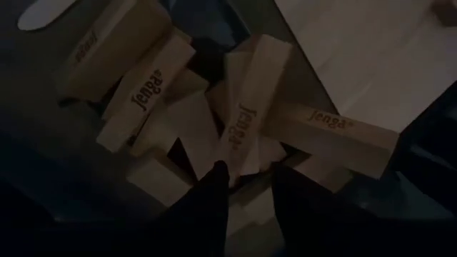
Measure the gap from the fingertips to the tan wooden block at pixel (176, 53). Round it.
around 7 centimeters
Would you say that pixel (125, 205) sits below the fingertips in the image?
yes
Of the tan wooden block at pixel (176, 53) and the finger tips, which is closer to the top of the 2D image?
the tan wooden block at pixel (176, 53)
